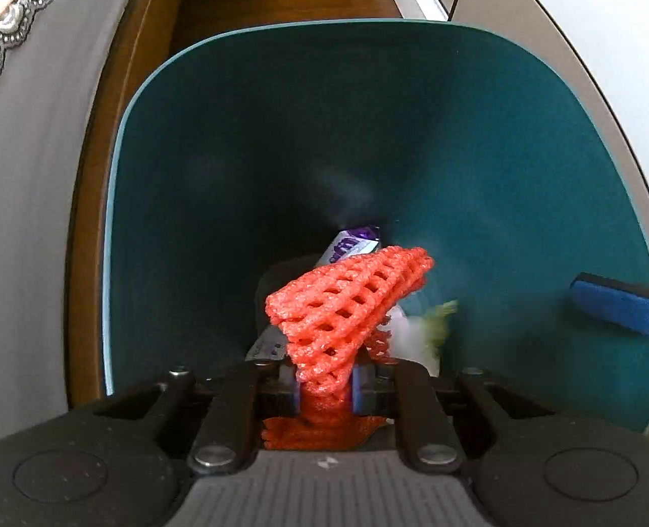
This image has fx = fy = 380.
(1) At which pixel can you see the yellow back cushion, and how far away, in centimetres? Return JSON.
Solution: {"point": null, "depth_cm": null}
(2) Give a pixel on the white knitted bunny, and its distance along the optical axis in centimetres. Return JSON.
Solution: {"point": null, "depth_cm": null}
